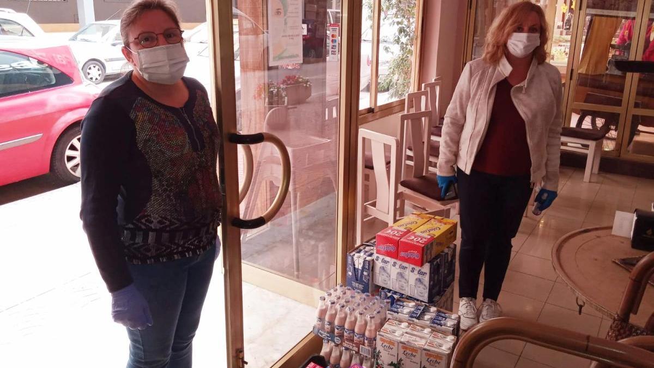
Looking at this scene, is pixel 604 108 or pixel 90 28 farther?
pixel 604 108

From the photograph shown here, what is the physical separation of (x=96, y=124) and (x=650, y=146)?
5.78 metres

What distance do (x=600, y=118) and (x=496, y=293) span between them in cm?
398

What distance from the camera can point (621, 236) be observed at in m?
1.86

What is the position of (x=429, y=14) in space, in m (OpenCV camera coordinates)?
(1.05, -1.72, 5.28)

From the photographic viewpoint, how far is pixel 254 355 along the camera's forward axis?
2082 mm

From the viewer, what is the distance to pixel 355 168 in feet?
7.79

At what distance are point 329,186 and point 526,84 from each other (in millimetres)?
967

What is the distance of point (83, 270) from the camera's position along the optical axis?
8.45 ft

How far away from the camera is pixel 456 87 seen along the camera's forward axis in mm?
2418

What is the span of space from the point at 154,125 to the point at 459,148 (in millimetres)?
1522

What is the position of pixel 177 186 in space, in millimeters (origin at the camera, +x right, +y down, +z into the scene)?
(-399, 7, 1384)

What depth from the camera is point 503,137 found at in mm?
2270

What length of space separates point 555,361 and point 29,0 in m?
2.42

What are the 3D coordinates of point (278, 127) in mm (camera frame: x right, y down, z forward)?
(-195, -226, 2068)

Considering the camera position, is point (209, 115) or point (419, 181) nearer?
point (209, 115)

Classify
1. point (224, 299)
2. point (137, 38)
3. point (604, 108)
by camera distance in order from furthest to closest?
point (604, 108) > point (224, 299) > point (137, 38)

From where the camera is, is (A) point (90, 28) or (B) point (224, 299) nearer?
(A) point (90, 28)

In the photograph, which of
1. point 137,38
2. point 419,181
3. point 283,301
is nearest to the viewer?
point 137,38

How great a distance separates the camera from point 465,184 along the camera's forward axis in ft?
7.85

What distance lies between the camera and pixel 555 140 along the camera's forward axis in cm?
238

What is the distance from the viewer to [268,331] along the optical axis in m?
2.15

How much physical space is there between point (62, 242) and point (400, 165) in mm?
2201
